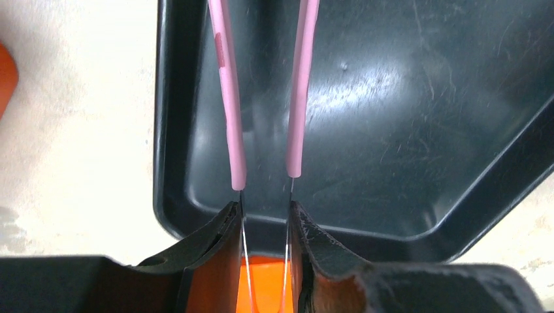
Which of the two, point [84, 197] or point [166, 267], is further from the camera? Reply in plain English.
That would be point [84, 197].
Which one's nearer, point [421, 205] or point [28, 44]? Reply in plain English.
Point [28, 44] is nearer.
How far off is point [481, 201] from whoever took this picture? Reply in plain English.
0.209 m from the camera.
